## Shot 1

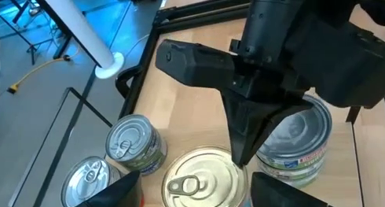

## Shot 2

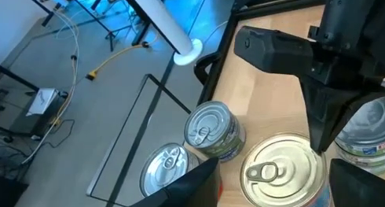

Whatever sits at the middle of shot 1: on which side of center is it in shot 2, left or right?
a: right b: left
a
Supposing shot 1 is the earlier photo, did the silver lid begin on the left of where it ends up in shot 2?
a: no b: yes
b
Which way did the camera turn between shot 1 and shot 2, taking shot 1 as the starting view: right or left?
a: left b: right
a
